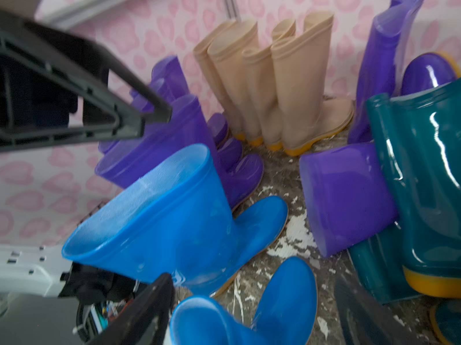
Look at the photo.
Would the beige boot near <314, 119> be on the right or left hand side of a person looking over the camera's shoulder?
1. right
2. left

1

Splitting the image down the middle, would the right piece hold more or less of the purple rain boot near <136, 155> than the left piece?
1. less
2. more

1

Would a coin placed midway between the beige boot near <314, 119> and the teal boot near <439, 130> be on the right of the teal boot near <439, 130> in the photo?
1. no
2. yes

1

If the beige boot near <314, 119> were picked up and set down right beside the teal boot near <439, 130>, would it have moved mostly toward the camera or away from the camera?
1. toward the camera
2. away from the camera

1

